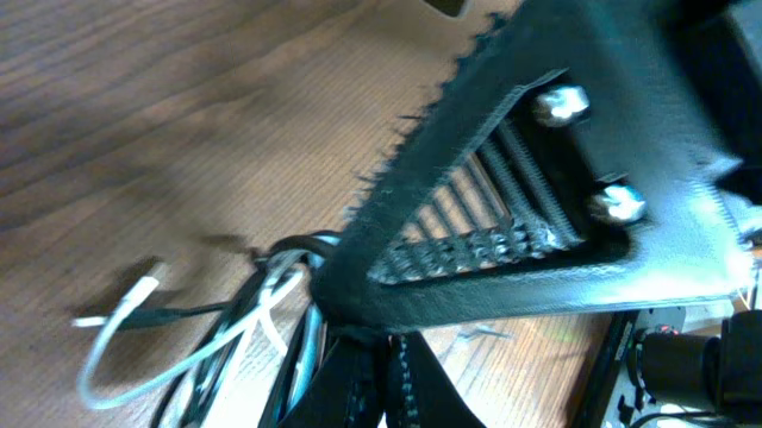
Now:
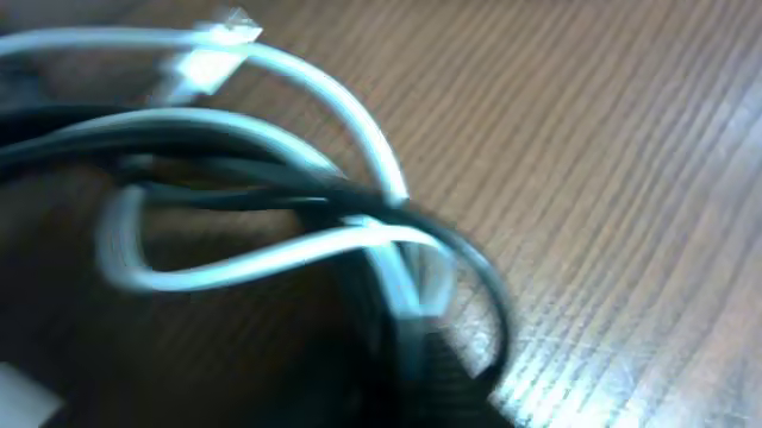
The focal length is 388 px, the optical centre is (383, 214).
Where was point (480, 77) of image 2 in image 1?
[369, 119]
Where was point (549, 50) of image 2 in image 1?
[396, 114]
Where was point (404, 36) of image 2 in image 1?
[343, 97]
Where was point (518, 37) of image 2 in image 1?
[385, 107]
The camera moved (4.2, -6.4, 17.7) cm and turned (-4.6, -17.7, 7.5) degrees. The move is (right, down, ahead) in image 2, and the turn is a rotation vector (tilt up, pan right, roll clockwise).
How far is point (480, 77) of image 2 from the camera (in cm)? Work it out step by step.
Match in image 1: (369, 119)
Lens distortion: small
Corrected for the turn = (369, 119) rotated by (4.6, 17.7, -7.5) degrees = (477, 76)
Parallax in x = 477 - 480 = -3 px, too small to triangulate
Depth ≈ 12.1 cm
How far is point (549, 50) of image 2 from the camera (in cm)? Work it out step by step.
Match in image 1: (396, 114)
Lens distortion: small
Corrected for the turn = (396, 114) rotated by (4.6, 17.7, -7.5) degrees = (506, 64)
Parallax in x = 506 - 549 = -43 px
Pixels from centre = 506 - 383 = 123 px
Depth = (focal length · move right - pixels from centre · move ahead) / parallax = (388 · 4.2 - 123 · 17.7) / (-43) = (1629.6 - 2177.1) / (-43) = -547.5 / (-43) = 12.7 cm
